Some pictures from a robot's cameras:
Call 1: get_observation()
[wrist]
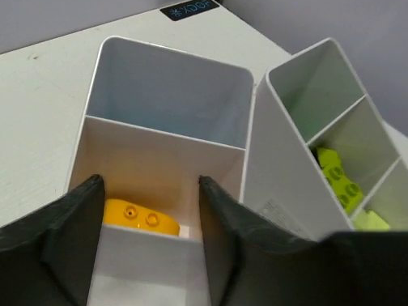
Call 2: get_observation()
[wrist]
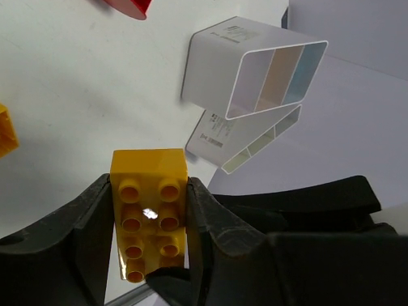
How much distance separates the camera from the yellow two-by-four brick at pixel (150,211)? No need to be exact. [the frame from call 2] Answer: 5 in
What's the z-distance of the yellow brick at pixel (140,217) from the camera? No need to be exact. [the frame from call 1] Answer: 9 in
